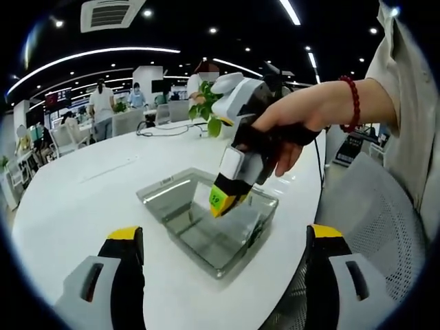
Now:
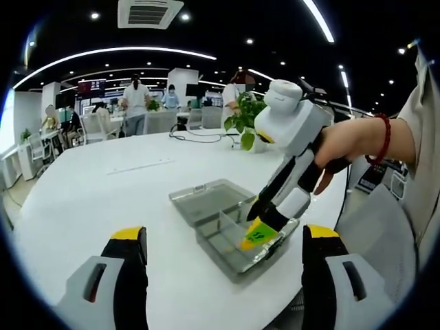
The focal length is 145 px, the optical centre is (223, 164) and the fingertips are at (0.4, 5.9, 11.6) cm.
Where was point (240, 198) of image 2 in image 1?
[210, 185]
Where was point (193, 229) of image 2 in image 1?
[164, 227]
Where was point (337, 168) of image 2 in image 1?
[302, 140]
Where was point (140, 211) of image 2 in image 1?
[113, 214]
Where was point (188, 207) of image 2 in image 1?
[157, 202]
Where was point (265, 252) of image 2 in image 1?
[245, 240]
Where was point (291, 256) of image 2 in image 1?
[275, 240]
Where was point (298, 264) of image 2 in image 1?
[285, 248]
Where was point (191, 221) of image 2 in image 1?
[160, 217]
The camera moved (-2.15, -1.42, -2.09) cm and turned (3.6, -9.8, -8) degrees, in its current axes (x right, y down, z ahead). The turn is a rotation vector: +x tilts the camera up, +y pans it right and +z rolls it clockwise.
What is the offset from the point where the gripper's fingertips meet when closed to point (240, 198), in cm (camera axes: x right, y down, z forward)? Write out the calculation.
Match in image 1: (210, 185)
Lens distortion: small
Without the rotation = (210, 185) rotated by (-3.6, 9.8, 8) degrees = (231, 194)
Disparity in x = 231 - 240 = -9 px, too small to triangulate
Depth by eye ≈ 32.6 cm
Right of the camera = (x - centre x) * depth / focal length = (240 - 223) * 32.6 / 145 = 3.8 cm
Down from the camera = (y - centre y) * depth / focal length = (198 - 164) * 32.6 / 145 = 7.6 cm
From the fingertips = (right, down, depth) - fingertips = (3.8, 7.6, 32.6) - (0.4, 5.9, 11.6) = (3.4, 1.7, 21.0) cm
Between the fingers? no
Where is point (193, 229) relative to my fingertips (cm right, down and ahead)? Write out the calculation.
Match in image 1: (164, 227)
Lens distortion: too large to triangulate
Depth by eye ≈ 26.0 cm
Right of the camera ≈ -5.9 cm
Down from the camera ≈ 12.8 cm
From the fingertips = (right, down, depth) - fingertips = (-5.9, 12.8, 26.0) - (0.4, 5.9, 11.6) = (-6.3, 6.9, 14.4) cm
Between the fingers? no
